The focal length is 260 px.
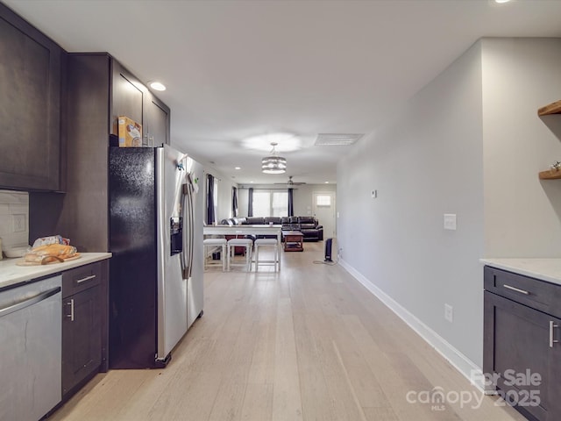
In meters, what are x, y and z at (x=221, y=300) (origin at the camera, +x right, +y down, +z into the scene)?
(-0.81, 1.23, 3.54)

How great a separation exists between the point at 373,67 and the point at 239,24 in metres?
1.16

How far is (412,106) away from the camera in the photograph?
2.73m

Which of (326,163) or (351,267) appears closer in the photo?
(351,267)

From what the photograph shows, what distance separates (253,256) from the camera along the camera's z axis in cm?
691

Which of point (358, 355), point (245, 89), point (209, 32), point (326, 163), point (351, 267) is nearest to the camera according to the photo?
point (209, 32)

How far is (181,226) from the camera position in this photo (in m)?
2.27

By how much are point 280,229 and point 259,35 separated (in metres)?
3.92

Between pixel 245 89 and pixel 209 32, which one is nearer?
pixel 209 32

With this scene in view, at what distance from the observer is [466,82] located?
1.95 meters

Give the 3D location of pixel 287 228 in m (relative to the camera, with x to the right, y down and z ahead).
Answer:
(0.29, 0.70, 10.06)

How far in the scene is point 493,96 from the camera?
1797mm

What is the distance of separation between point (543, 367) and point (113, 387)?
2607 mm

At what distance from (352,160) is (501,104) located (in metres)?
3.13

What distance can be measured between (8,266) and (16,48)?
1.37m

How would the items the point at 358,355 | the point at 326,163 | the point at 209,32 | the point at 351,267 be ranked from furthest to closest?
the point at 326,163, the point at 351,267, the point at 358,355, the point at 209,32

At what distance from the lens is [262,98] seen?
2793 mm

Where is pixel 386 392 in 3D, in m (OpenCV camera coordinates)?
(0.70, 1.21, 1.72)

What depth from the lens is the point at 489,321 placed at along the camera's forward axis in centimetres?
169

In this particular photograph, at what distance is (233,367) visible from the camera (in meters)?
2.02

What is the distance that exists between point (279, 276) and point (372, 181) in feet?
7.80

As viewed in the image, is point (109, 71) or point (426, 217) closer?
point (109, 71)

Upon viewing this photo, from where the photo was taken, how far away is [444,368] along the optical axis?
6.51 feet
